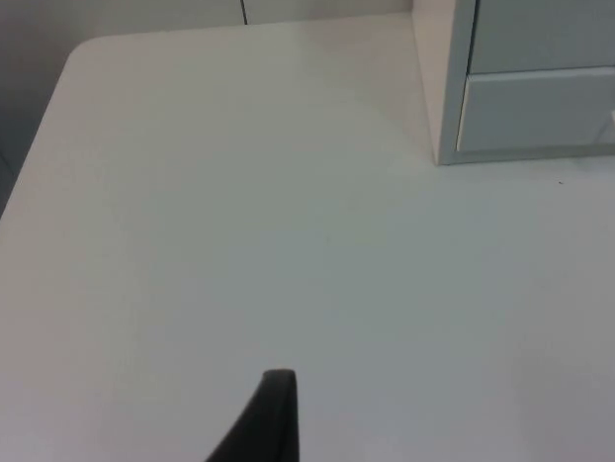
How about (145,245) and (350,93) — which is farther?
(350,93)

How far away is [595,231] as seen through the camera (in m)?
0.49

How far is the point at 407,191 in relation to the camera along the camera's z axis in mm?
535

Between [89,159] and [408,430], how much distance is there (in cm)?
39.7

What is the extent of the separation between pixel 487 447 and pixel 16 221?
0.43 m

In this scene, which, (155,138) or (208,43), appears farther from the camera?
(208,43)

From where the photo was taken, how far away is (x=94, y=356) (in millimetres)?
451

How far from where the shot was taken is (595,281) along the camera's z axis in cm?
45.7

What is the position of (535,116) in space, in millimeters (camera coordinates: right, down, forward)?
(189, -95, 507)

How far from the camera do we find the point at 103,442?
0.41 m

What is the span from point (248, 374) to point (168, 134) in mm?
287

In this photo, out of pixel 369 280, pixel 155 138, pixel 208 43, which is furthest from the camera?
pixel 208 43

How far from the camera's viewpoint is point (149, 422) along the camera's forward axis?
41.4 cm

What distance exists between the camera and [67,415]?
42.2 cm

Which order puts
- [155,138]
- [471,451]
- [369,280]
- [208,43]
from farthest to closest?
[208,43] > [155,138] > [369,280] > [471,451]

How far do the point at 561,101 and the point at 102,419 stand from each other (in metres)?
0.42

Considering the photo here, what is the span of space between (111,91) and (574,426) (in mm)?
550

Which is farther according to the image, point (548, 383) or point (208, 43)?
point (208, 43)

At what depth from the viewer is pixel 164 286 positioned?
489mm

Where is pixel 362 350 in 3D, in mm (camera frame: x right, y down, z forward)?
(40, 86, 436)

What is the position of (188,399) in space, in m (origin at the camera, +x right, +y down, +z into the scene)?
(-0.083, 0.117, 0.424)

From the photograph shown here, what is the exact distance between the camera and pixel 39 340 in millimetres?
464

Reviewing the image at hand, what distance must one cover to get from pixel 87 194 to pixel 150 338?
0.587 ft
